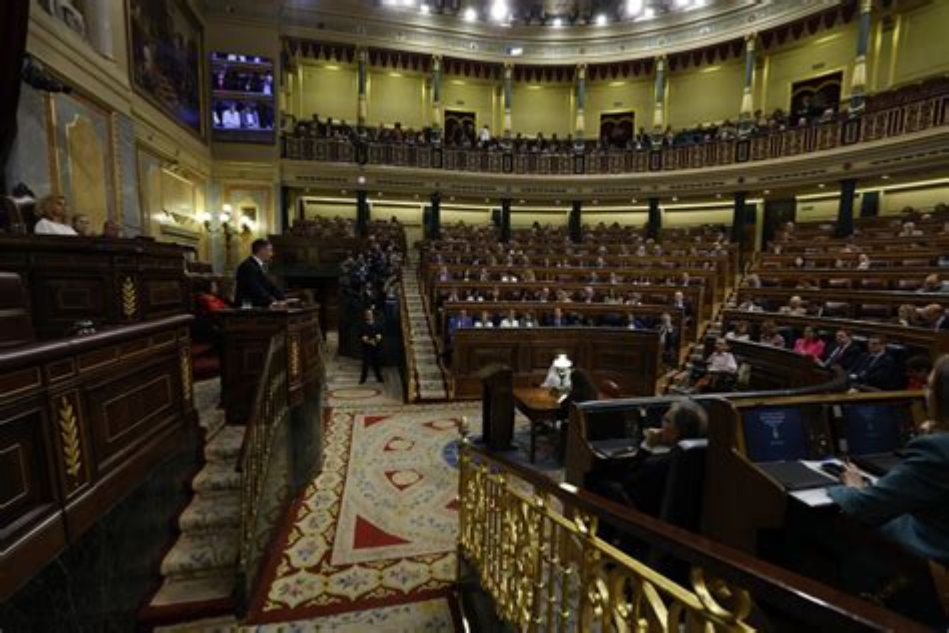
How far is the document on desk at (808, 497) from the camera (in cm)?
211.3
